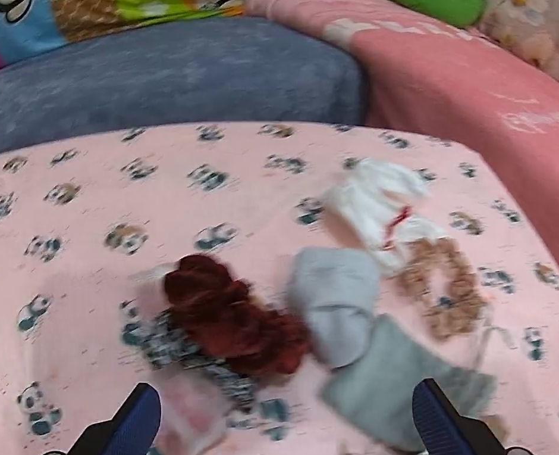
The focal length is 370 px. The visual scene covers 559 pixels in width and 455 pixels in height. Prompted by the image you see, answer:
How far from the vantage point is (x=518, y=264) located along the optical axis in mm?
290

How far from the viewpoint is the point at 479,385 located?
0.580 ft

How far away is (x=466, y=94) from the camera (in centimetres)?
48.0

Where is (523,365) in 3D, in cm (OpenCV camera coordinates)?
(18.5, 9.7, 21.6)

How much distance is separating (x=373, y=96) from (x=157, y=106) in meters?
0.41

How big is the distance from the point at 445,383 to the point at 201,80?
1.649 feet

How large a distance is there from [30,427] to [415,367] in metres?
0.24

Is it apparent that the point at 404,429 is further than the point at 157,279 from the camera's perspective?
No

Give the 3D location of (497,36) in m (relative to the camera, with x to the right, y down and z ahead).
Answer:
(0.683, -0.652, 0.914)

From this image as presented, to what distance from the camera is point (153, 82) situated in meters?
0.49

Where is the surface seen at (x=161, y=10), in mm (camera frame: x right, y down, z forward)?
(-270, -515, 715)

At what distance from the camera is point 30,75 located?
0.51m

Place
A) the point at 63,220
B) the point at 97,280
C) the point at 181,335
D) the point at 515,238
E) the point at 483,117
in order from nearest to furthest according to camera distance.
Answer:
the point at 181,335 → the point at 97,280 → the point at 63,220 → the point at 515,238 → the point at 483,117

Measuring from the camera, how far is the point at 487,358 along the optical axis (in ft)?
0.72

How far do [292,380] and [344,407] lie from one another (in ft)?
0.11

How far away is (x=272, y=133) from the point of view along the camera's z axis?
384 millimetres

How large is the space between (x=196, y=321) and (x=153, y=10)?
80.9 cm

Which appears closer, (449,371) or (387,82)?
(449,371)

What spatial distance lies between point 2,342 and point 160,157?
220mm

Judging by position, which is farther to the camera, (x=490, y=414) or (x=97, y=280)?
(x=97, y=280)

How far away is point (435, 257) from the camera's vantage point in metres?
0.25

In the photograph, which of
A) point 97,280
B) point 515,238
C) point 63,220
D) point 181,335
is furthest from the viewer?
point 515,238

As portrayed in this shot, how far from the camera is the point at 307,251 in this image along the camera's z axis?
0.743 feet
